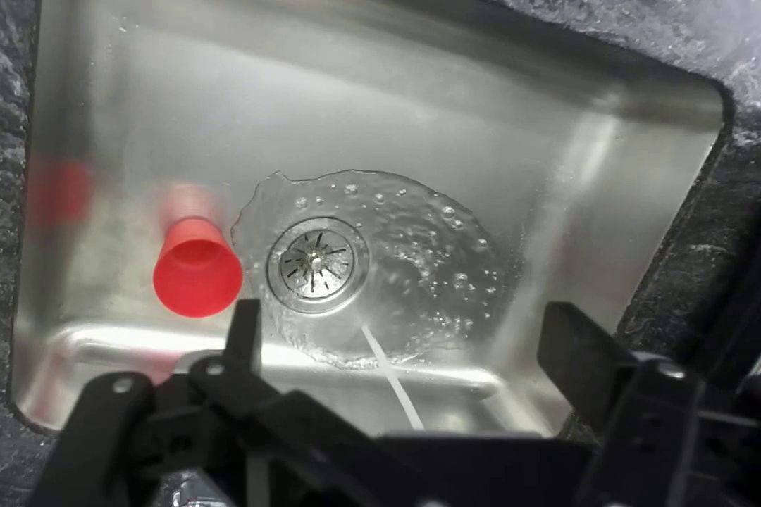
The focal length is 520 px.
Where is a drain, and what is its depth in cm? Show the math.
Position in the image: (318, 263)
Endpoints: (268, 265), (368, 265)
Apparent size = 368 - 268 = 100 px
Actual size: about 11.0 cm
Distance = focal length * actual size / apparent size = 520 * 11.0 / 100 = 57.2 cm
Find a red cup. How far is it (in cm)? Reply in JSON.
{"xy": [199, 275], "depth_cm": 51.3}
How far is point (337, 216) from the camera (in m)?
0.538
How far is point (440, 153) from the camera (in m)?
0.530
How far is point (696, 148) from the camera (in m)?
0.456
